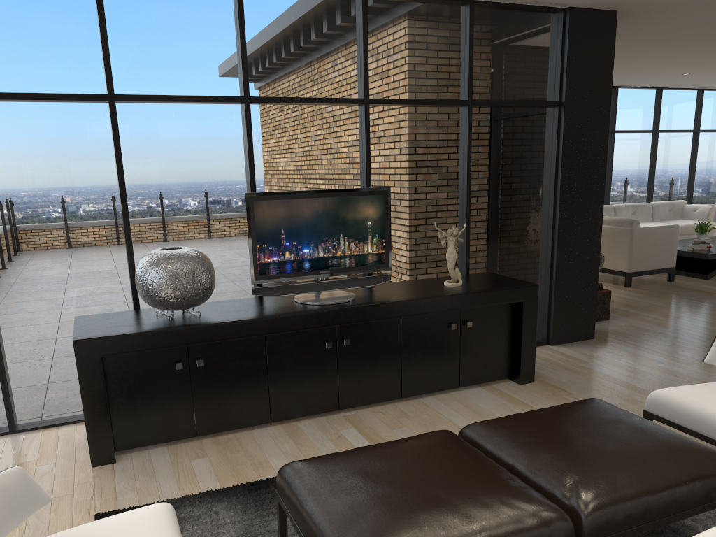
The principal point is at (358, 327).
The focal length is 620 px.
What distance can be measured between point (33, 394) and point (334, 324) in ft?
6.56

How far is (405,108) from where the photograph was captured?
454 cm

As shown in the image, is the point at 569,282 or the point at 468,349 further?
the point at 569,282

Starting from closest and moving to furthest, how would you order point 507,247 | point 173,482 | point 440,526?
point 440,526 → point 173,482 → point 507,247

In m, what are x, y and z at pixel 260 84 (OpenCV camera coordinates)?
(-0.65, -1.62, 4.10)

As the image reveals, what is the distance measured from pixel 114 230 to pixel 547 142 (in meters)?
3.44

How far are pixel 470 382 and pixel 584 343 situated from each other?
162cm

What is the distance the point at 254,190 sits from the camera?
4.19 metres

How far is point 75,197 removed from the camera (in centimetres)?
382

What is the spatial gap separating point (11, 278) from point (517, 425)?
311 centimetres

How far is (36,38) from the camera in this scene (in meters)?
3.56

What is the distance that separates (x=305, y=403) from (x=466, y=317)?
4.19ft

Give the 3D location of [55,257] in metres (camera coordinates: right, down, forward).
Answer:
(-1.88, -0.44, 3.85)

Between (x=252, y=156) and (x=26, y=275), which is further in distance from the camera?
(x=252, y=156)

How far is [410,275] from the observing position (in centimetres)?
486

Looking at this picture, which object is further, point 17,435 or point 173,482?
point 17,435

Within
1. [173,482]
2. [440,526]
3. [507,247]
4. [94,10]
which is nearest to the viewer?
[440,526]

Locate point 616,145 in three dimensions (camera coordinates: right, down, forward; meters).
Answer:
(4.35, -3.07, 10.39)

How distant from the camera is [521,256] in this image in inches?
206

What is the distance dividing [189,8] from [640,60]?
593cm

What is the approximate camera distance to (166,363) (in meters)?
3.56

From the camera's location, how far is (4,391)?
385cm

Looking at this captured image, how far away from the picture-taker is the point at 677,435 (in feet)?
8.36
